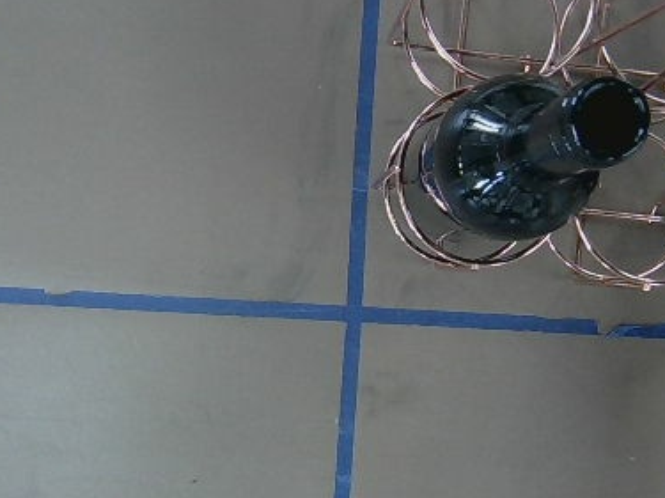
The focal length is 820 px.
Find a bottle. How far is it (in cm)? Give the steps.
Location: (511, 158)
Opposite edges: (474, 88), (588, 195)
Size in pixels = sqrt((588 - 474)**2 + (195 - 88)**2) = 156 px
True size ~ 6.6 cm
Depth = focal length * true size / size in pixels = 820 * 6.6 / 156 = 34.7 cm
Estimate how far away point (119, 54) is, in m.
0.498
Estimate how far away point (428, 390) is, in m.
0.515
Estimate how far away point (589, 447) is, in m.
0.520
